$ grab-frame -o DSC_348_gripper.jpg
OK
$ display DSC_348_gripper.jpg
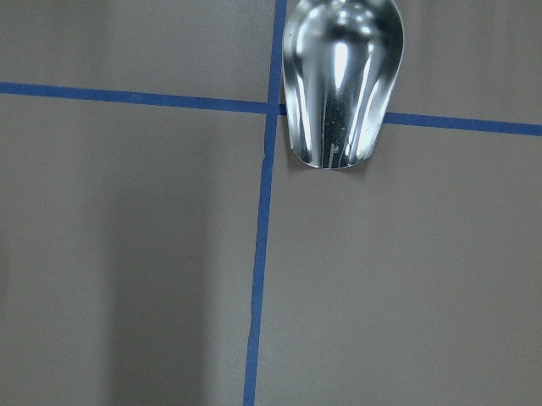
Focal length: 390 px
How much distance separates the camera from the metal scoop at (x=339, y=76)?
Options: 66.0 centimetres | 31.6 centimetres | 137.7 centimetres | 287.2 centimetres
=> 31.6 centimetres
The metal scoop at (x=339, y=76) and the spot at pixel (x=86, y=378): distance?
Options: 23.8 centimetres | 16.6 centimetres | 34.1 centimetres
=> 34.1 centimetres
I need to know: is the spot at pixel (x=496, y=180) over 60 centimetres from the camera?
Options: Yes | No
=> No
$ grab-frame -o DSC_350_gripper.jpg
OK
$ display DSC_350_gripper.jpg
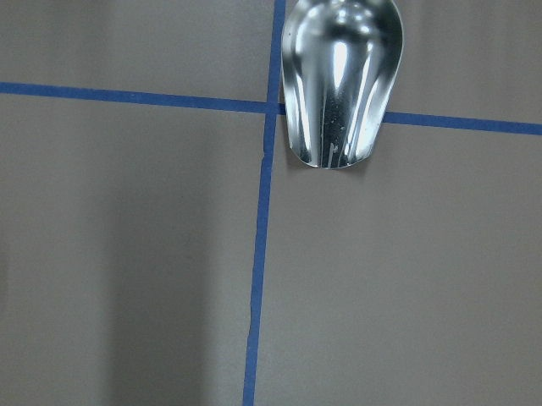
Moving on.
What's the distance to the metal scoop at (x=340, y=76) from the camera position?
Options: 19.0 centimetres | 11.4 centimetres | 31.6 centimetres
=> 31.6 centimetres
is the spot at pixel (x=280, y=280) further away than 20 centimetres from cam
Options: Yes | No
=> Yes
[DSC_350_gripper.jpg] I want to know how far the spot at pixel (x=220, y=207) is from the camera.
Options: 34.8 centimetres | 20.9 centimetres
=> 34.8 centimetres
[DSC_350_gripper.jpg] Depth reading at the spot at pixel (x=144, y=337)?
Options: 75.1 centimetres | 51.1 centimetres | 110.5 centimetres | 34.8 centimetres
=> 34.8 centimetres
